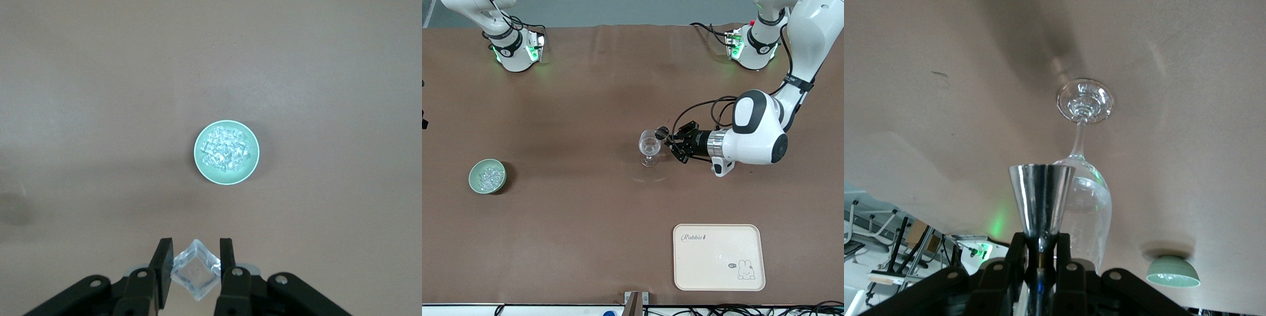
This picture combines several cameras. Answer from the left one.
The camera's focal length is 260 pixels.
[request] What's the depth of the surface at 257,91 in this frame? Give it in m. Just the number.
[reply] 0.557
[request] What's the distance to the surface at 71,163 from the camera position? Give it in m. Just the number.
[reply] 0.598
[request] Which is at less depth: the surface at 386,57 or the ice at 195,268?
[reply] ice at 195,268
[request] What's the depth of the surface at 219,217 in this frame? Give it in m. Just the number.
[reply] 0.602
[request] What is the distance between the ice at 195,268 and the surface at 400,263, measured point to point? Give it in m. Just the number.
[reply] 0.641
